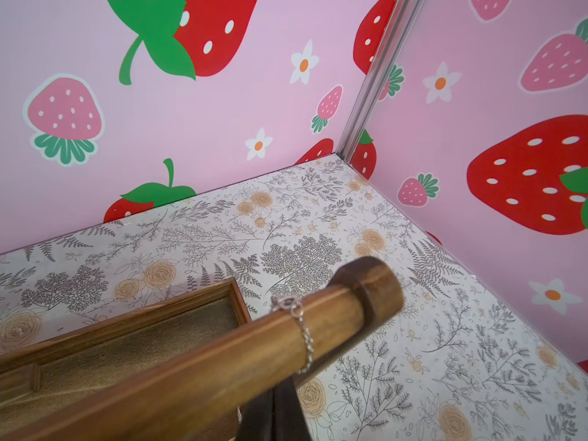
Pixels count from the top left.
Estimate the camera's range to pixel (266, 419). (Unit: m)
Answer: 0.064 meters
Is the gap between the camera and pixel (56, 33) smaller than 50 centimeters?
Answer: Yes
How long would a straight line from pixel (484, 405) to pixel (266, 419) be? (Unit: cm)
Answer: 38.4 centimeters
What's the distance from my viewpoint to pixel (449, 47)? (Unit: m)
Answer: 0.439 meters
